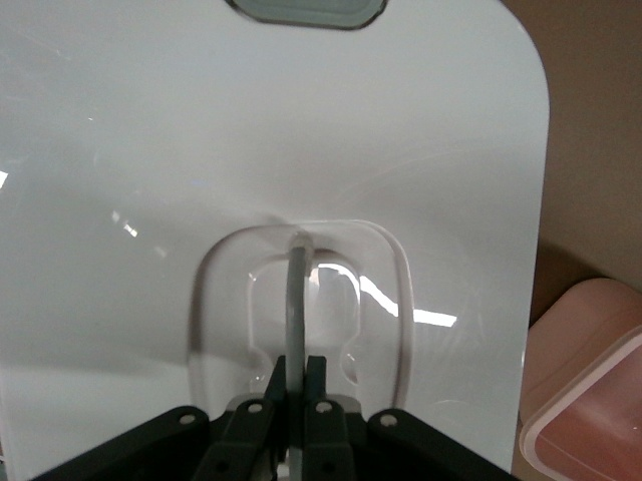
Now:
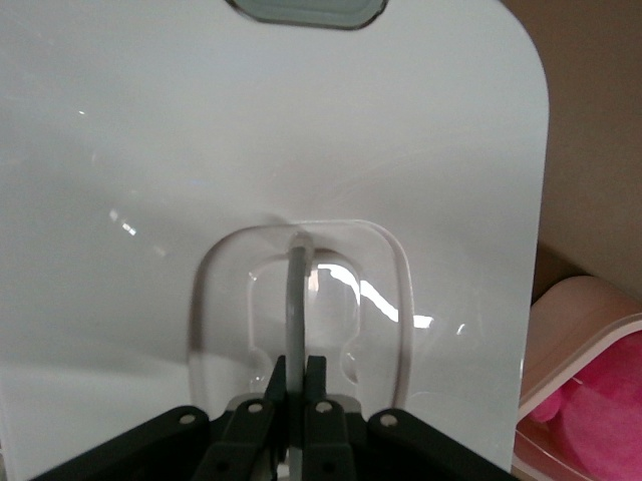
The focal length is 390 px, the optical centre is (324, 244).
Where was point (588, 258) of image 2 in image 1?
[603, 260]
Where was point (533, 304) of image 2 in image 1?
[549, 306]
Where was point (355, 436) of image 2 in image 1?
on the gripper
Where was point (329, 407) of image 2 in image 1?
on the gripper
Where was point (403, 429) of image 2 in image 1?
on the gripper
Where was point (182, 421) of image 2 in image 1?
on the gripper
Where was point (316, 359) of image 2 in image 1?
on the gripper
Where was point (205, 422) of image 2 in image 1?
on the gripper
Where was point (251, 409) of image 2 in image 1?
on the gripper
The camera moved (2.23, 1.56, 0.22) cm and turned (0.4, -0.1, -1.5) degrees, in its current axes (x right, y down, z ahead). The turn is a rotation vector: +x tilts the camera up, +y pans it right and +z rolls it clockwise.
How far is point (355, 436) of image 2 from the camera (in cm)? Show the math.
Same point in image 1: it moves with the camera, so can't triangulate
Depth by eye ≈ 11.1 cm
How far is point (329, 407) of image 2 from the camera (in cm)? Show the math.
Same point in image 1: it moves with the camera, so can't triangulate
Depth by eye ≈ 11.8 cm
